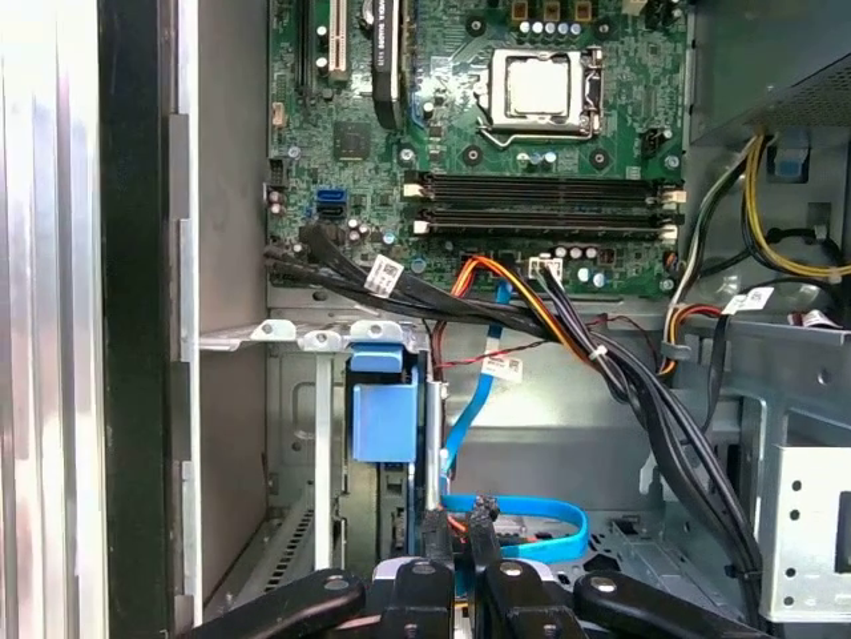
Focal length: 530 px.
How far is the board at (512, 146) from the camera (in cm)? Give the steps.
Actual size ≈ 24.4 cm
Opposite edges: (268, 144), (681, 149)
Apparent size = √((681 - 268)² + (149 - 144)²) = 413 px
Distance from the camera = focal length · actual size / apparent size = 530 · 24.4 / 413 = 31.3 cm
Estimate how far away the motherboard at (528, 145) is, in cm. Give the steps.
Actual size ≈ 24.4 cm
Opposite edges: (268, 140), (681, 149)
Apparent size = √((681 - 268)² + (149 - 140)²) = 413 px
Distance from the camera = focal length · actual size / apparent size = 530 · 24.4 / 413 = 31.3 cm
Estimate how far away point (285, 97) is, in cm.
30.7
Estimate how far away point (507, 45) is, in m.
0.306
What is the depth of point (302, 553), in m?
0.263
